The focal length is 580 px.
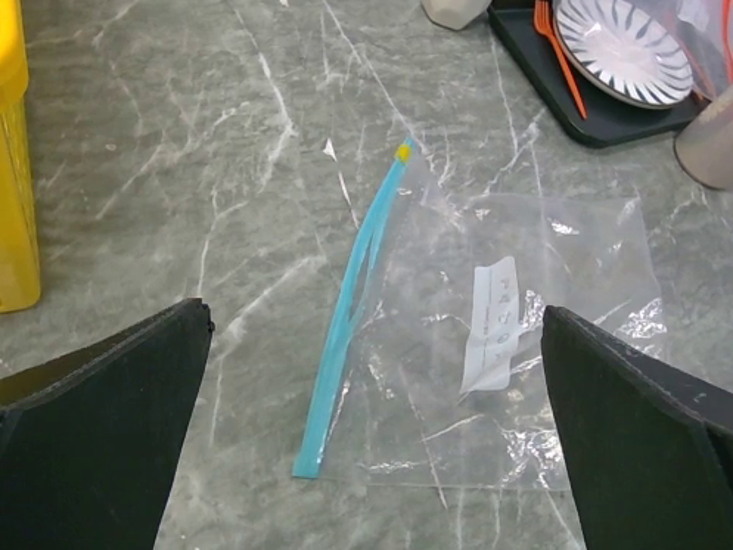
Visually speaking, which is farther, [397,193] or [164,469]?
[397,193]

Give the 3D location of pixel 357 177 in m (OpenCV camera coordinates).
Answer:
(-0.007, -0.087, 0.510)

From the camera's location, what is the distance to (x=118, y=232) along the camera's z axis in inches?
16.86

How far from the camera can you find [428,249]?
1.620ft

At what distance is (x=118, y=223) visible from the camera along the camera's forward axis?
1.415 ft

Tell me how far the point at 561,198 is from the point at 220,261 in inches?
13.25

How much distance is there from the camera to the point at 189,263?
0.43 metres

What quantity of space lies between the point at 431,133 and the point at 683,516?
515 millimetres

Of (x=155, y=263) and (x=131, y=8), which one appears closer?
(x=155, y=263)

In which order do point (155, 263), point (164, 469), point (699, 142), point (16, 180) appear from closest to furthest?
point (164, 469)
point (16, 180)
point (155, 263)
point (699, 142)

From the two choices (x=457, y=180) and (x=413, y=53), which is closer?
(x=457, y=180)

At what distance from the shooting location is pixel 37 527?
0.08 metres

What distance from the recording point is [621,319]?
0.52 meters

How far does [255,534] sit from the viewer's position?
0.36 metres

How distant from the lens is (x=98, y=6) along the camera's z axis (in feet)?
1.71

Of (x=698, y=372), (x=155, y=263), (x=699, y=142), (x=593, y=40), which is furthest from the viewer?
(x=593, y=40)

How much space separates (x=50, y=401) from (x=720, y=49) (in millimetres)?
890

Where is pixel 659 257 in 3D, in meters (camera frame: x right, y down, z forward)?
(0.296, -0.018, 0.565)

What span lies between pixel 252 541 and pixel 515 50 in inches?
21.95

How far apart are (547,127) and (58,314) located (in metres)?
0.49

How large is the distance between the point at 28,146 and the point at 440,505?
399 millimetres

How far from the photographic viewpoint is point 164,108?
19.29 inches

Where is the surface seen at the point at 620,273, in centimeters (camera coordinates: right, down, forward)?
(24.4, -0.2, 54.1)
